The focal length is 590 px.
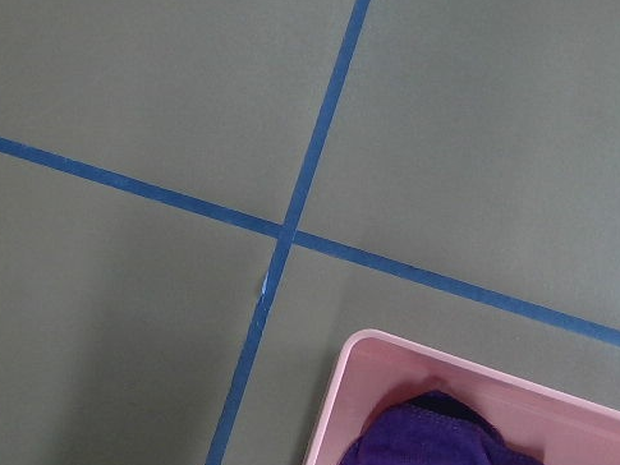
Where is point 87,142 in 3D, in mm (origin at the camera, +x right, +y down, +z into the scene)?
(-154, -63, 408)

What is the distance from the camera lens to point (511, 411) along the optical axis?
0.390 metres

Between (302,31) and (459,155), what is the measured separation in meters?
0.143

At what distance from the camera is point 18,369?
0.379m

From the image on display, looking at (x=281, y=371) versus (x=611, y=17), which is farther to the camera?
(x=611, y=17)

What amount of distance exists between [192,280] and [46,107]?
0.160m

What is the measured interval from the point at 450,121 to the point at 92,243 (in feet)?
0.861

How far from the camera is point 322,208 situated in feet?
1.343

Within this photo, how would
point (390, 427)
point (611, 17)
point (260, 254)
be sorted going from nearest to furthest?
point (390, 427) → point (260, 254) → point (611, 17)

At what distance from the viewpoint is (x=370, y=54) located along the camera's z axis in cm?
43.1

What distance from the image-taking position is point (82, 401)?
14.87 inches

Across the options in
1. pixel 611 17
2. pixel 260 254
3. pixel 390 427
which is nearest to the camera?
pixel 390 427

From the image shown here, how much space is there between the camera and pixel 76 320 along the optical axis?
0.387m

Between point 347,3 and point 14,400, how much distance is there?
1.174 feet

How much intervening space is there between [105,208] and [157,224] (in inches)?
1.48

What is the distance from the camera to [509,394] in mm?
391

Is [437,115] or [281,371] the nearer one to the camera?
[281,371]

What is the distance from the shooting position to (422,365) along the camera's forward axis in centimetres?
39.0

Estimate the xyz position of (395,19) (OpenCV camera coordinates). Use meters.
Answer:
(0.062, -0.154, 0.437)

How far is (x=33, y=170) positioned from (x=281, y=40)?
0.196m

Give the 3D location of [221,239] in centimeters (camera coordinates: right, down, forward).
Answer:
(-6.0, 0.5, 40.2)

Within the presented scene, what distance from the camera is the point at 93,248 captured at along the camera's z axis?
396mm
